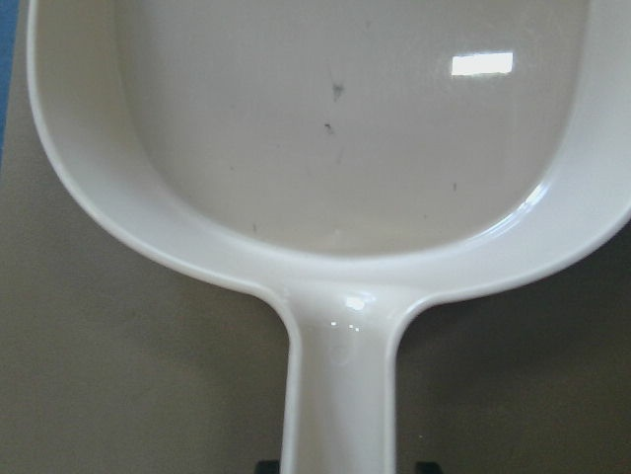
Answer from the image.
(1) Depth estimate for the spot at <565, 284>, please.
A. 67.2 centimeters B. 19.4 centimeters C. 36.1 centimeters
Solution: B. 19.4 centimeters
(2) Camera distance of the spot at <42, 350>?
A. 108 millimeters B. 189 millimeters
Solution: B. 189 millimeters
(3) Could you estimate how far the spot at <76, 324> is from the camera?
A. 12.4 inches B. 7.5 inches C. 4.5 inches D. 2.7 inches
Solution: B. 7.5 inches
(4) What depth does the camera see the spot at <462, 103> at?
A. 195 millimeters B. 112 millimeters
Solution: A. 195 millimeters
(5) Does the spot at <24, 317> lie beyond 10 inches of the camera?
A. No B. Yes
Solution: A. No
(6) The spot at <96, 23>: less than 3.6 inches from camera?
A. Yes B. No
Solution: B. No
